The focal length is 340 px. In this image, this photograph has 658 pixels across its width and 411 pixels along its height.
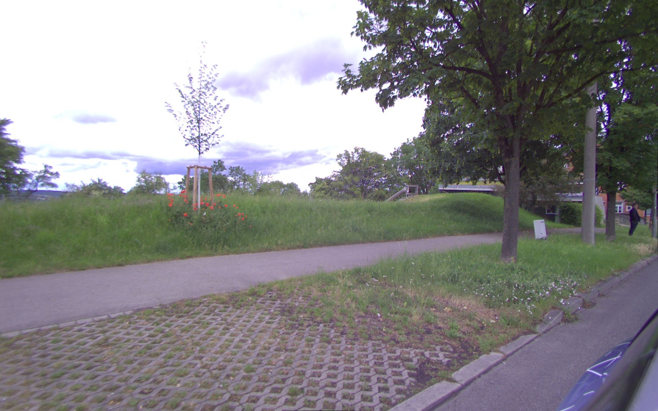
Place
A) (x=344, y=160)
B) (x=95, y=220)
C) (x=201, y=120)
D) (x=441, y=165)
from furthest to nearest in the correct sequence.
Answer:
(x=344, y=160) → (x=441, y=165) → (x=201, y=120) → (x=95, y=220)

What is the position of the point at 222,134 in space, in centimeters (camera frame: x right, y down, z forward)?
(-296, -188, 989)

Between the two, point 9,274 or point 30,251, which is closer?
point 9,274

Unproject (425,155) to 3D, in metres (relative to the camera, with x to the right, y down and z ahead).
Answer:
(7.01, -3.09, 23.54)

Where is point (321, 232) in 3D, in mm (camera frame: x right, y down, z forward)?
(-93, 931, 10569)

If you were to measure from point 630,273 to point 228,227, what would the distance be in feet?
31.7

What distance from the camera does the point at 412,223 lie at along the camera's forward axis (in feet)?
46.5

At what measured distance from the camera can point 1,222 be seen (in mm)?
7244

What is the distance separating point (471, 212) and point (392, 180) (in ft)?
161

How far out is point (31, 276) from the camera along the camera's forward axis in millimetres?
5705

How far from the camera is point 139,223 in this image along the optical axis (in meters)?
8.57

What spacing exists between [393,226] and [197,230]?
24.2 feet

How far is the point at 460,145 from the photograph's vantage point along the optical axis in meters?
21.0

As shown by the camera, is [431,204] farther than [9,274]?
Yes

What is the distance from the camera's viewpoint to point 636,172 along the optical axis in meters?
13.0

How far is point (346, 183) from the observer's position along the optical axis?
224 ft

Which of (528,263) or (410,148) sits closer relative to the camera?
(528,263)

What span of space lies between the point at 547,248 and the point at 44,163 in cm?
4161

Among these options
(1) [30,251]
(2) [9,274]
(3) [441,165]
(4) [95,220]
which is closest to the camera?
(2) [9,274]

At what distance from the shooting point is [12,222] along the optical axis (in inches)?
296

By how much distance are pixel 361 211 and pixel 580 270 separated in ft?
27.8

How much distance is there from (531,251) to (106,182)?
156 feet

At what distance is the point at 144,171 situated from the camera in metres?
49.6
